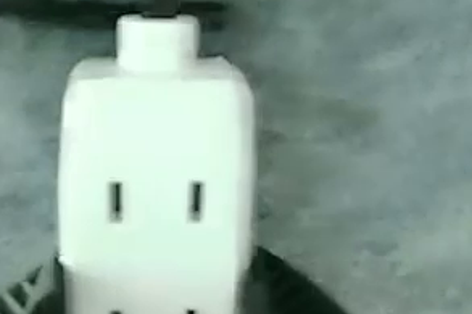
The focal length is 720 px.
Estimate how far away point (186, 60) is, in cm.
9.8
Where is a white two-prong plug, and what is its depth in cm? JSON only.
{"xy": [157, 168], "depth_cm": 9.6}
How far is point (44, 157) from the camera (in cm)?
13.0
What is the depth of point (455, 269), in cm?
14.1
